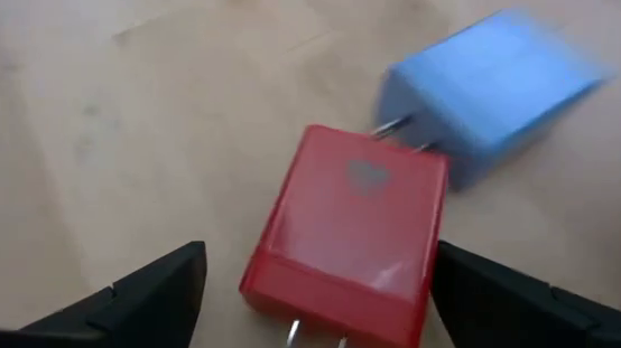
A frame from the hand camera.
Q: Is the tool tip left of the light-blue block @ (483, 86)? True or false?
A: True.
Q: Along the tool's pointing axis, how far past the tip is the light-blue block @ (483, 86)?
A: 0.024 m.
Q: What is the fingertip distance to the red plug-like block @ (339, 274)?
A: 0.021 m.
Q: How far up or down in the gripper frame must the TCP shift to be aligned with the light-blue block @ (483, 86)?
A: Up by 0.047 m.
